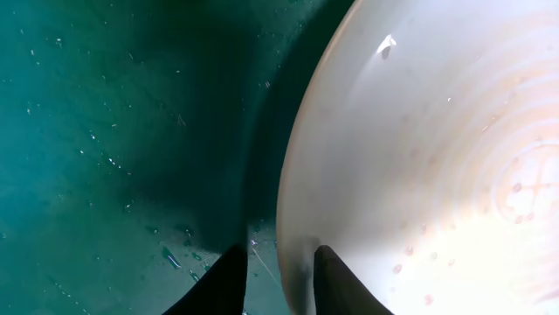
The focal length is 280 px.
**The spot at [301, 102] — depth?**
9 centimetres

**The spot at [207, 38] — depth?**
8 centimetres

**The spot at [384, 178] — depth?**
9 centimetres

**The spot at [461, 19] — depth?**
8 centimetres

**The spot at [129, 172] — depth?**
9 centimetres

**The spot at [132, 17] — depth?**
8 centimetres

